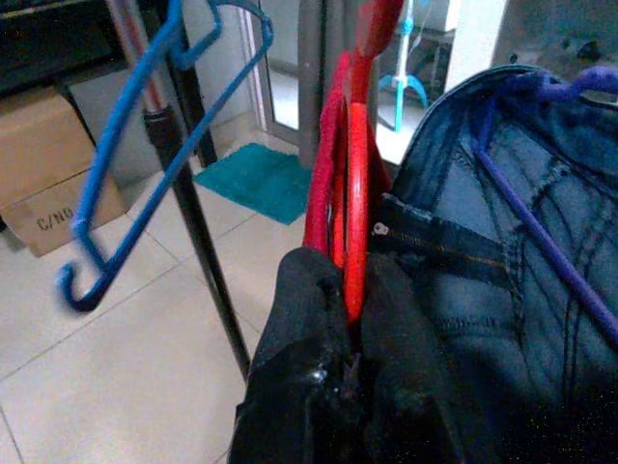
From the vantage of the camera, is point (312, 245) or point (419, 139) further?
point (419, 139)

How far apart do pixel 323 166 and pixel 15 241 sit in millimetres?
1385

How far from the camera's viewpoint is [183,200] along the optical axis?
347 millimetres

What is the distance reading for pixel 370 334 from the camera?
0.067 metres

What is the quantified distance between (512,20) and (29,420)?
112.8cm

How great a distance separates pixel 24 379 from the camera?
87.0 centimetres

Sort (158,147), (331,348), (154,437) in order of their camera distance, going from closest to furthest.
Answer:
1. (331,348)
2. (158,147)
3. (154,437)

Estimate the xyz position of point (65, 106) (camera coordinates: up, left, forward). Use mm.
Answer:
(308, 612, 982)

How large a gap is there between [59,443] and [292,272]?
97.2 centimetres

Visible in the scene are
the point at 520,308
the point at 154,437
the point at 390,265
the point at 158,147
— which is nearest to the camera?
the point at 390,265

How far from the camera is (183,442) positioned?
77.9cm

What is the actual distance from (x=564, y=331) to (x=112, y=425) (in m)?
0.899

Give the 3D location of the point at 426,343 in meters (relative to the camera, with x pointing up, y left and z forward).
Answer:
(-0.019, -0.019, 0.064)

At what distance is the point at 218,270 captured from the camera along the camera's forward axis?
16.35 inches

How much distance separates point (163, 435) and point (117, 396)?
0.467 ft

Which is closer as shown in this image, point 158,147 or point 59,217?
point 158,147

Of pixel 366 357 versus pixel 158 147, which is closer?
pixel 366 357

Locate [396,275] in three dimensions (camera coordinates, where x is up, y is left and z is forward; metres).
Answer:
(-0.010, -0.018, 0.080)

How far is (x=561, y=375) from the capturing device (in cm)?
16.6

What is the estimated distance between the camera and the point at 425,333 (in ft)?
0.216

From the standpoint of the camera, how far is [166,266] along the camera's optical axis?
1.051 meters

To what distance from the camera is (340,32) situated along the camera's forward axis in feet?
2.984
